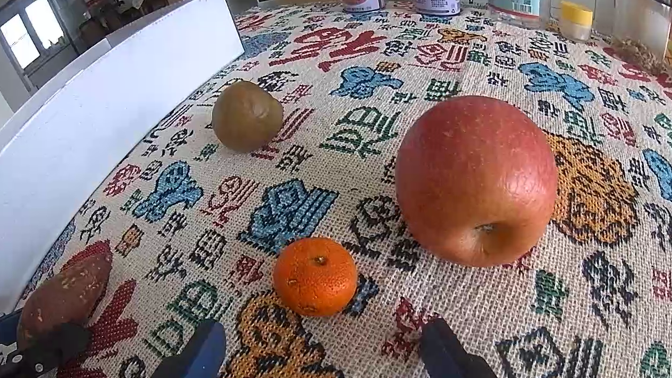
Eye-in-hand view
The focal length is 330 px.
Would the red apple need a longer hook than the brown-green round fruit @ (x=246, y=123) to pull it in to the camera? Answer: no
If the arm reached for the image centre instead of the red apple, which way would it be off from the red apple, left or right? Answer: left
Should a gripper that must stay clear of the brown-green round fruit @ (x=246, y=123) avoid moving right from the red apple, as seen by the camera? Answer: no
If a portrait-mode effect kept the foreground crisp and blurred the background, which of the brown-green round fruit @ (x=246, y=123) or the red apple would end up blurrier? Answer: the brown-green round fruit
